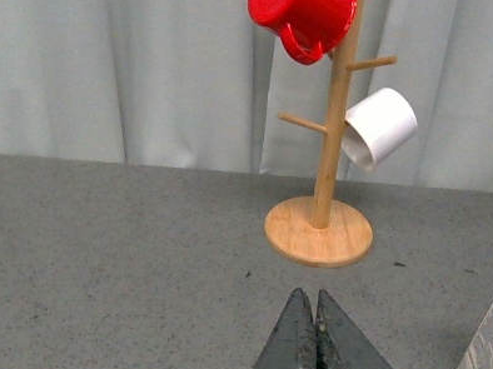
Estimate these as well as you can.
Sliding the red mug at (303, 1) over to the cup at (381, 123) would move it in the image in this vertical direction: down.
Moving the red mug at (303, 1) over to the cup at (381, 123) requires a horizontal shift in the frame to the right.
